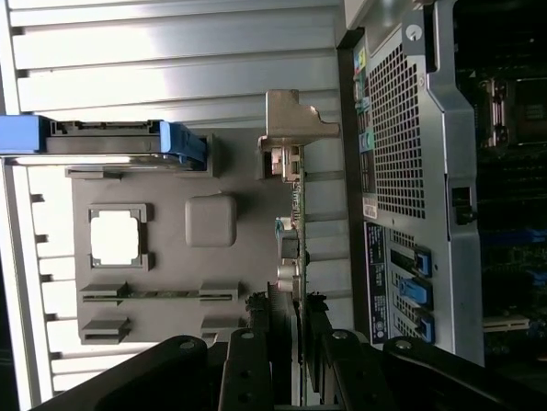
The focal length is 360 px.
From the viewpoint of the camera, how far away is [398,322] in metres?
0.330

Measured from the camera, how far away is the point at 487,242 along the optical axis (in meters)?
0.345

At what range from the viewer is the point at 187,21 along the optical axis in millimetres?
341

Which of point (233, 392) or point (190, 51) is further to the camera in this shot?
point (190, 51)

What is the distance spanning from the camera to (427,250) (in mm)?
216

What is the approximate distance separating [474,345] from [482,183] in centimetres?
19.4

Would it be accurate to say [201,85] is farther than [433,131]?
Yes

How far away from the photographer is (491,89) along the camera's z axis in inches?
13.13

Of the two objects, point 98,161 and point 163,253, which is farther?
point 163,253

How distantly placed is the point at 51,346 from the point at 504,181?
0.470 m

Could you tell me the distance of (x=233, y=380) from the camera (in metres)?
0.081

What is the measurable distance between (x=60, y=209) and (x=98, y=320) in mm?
115

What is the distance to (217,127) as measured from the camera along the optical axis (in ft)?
1.144

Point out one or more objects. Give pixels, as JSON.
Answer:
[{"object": "silver bracket", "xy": [290, 131]}, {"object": "card", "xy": [294, 246]}]

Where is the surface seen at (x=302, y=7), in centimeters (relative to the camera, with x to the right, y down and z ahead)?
(2.8, -18.8, 34.2)

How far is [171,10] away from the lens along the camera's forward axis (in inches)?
13.37

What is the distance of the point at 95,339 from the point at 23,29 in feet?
0.992

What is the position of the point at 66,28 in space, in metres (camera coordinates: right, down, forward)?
(-0.199, -0.170, 0.339)
